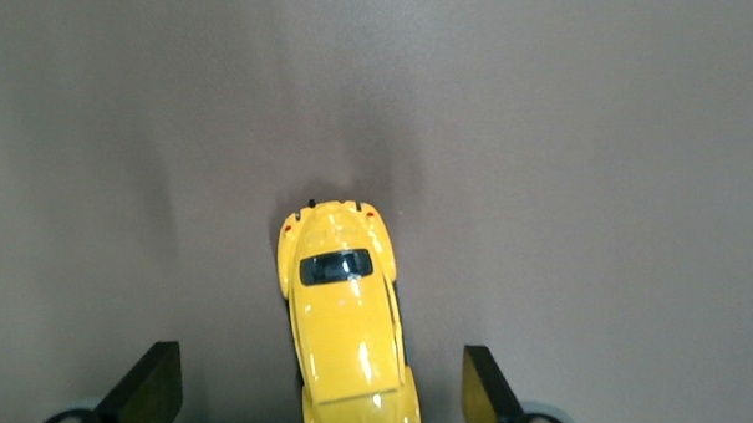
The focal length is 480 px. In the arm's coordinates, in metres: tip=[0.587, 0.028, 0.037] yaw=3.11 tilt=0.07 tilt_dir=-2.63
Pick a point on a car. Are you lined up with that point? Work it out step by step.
Car: at (336, 265)
Going straight down, the gripper lands at: (325, 347)
Gap right in the image ≈ 0.004 m
Gap up in the image ≈ 0.028 m
Image right, in the arm's axes = (cos(yaw), sin(yaw)) = (cos(3.11), sin(3.11)) = (-1.000, 0.032)
Image up, in the arm's axes = (-sin(yaw), cos(yaw)) = (-0.032, -1.000)
Move = gap right × image right + gap up × image up = 0.004 × (-1.000, 0.032) + 0.028 × (-0.032, -1.000) = (-0.005, -0.028) m
Goal = tip + move = (0.587, 0.028) + (-0.005, -0.028) = (0.582, 0.000) m
Distance to move = √((-0.005)² + (-0.028)²) = 0.028 m
Lined up (within 0.02 m)? 0.028 ≥ 0.02, so no
